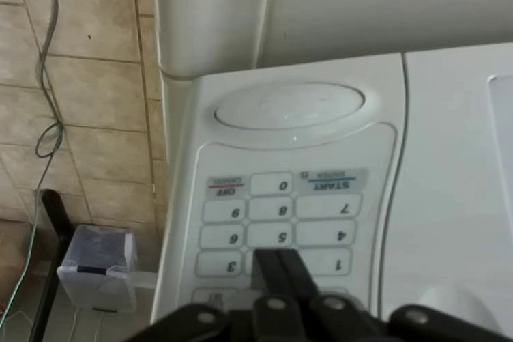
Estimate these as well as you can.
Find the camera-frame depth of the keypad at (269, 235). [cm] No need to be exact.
~19 cm
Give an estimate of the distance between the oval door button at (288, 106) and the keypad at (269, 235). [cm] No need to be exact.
~6 cm
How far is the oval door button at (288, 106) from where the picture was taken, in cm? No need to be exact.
~22 cm
